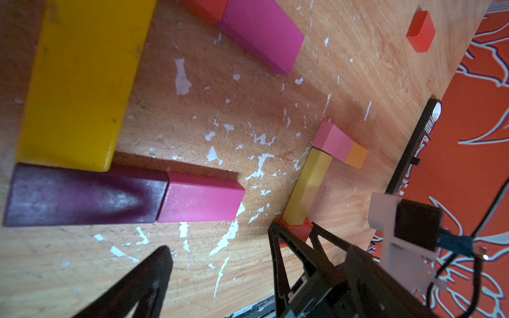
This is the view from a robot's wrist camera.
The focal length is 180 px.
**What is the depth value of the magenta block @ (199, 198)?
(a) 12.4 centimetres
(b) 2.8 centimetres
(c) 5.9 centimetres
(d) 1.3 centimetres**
a

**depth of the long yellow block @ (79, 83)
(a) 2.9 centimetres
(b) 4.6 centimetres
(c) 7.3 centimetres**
c

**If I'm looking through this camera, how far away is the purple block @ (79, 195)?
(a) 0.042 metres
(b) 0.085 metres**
b

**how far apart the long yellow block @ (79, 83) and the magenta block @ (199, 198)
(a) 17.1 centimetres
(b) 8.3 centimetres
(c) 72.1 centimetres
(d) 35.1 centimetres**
b

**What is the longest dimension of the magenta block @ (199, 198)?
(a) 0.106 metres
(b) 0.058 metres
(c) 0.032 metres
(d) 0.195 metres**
b

